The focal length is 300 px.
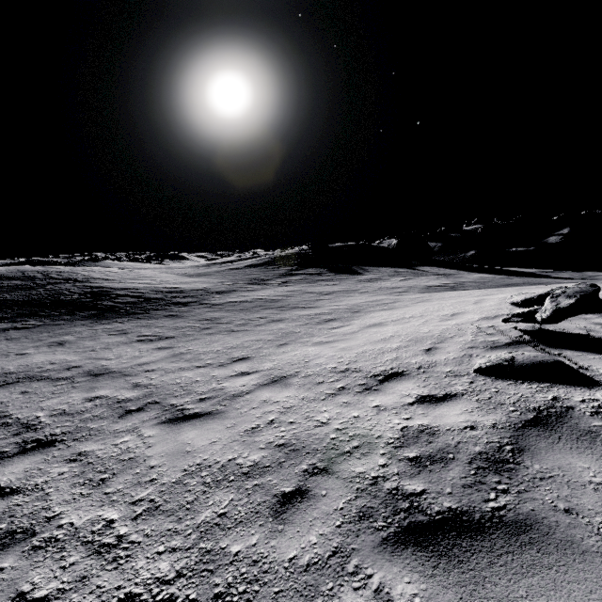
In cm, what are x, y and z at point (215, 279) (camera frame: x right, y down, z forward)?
(-704, -175, 2491)

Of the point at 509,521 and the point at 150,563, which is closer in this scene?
the point at 509,521

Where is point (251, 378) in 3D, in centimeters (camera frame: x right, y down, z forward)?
(-106, 167, 647)

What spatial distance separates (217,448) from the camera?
3.97m

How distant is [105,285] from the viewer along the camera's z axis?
2031cm

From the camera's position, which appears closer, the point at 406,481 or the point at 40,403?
the point at 406,481

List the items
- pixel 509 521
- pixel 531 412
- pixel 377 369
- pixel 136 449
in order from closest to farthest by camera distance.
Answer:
1. pixel 509 521
2. pixel 531 412
3. pixel 136 449
4. pixel 377 369

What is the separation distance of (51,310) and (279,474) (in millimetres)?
16798

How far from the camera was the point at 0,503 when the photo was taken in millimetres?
3668

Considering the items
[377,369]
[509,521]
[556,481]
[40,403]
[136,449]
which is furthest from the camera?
[40,403]

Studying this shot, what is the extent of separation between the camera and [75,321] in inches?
531

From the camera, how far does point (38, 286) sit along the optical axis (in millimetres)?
19469

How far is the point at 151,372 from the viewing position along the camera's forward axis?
25.0ft

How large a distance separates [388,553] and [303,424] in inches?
77.1

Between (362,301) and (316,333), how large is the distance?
17.1ft

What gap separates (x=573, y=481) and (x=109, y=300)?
19.1 meters

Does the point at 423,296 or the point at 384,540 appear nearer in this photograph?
the point at 384,540

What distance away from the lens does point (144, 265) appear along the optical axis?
46969 mm

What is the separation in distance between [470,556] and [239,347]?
7.40 metres

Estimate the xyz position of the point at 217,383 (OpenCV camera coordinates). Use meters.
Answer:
(-1.82, 1.80, 6.57)

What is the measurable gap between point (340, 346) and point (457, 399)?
3.60 metres

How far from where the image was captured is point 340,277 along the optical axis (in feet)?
74.6

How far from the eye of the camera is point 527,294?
741cm
